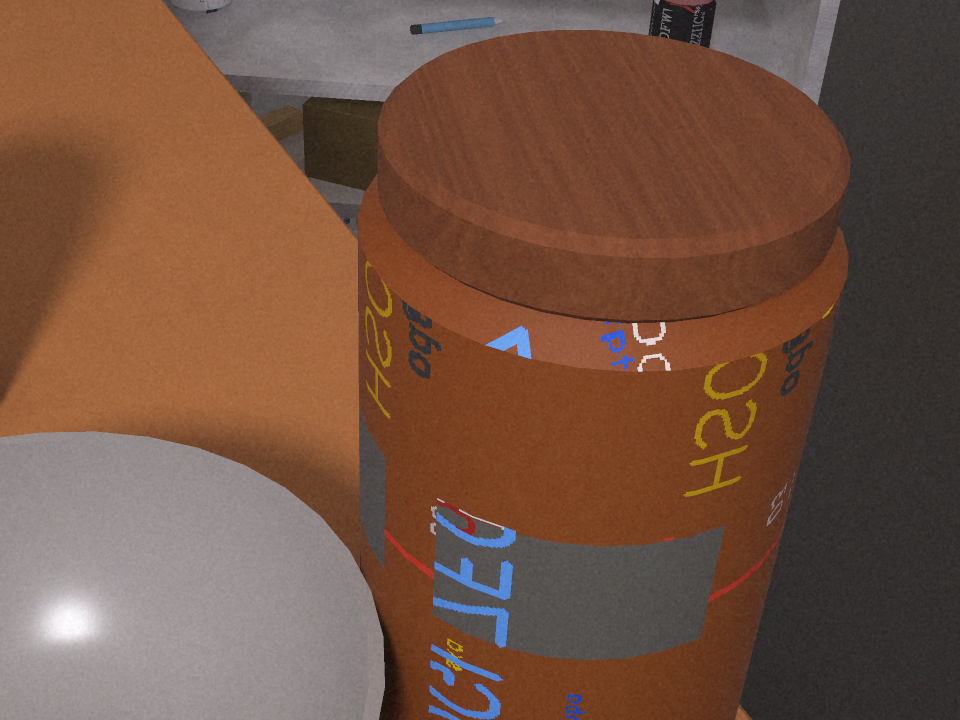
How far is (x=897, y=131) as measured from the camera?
2.25 metres

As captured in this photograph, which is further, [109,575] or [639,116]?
[109,575]

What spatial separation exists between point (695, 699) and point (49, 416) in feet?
0.72

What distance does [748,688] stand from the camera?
1.29m

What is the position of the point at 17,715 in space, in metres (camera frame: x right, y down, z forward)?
(-0.103, 0.080, 0.302)

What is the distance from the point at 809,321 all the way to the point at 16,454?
17.9cm

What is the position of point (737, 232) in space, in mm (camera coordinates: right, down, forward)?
(38, -19, 198)

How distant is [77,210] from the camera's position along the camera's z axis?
1.590ft

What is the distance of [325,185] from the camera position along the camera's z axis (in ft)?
4.71

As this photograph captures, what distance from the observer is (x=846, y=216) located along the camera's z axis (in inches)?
79.54

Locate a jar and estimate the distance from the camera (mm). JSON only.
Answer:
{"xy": [587, 371], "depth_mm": 203}

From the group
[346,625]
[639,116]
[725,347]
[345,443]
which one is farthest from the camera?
[345,443]

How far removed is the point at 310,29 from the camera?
1.42 m

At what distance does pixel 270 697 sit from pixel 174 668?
0.090ft

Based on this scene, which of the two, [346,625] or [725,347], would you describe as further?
[346,625]

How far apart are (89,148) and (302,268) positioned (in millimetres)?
120

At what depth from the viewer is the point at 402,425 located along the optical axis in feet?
0.75

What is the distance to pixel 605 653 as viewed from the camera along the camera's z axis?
0.791ft
